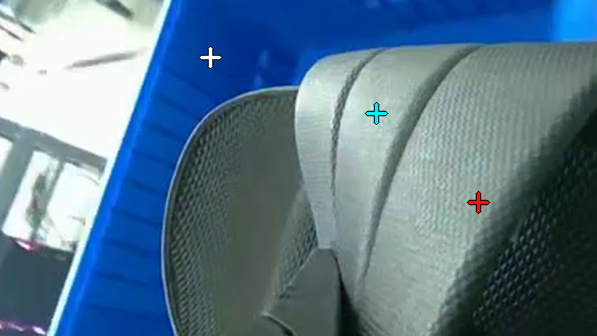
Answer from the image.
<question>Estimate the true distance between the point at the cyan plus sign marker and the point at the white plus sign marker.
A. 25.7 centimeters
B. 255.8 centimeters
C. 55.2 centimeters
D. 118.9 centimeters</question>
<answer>C.</answer>
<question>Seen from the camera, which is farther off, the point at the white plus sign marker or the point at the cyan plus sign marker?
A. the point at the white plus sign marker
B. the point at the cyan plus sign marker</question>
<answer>A.</answer>
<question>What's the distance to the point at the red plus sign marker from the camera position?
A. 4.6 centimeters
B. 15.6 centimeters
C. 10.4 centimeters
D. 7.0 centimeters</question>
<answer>D.</answer>
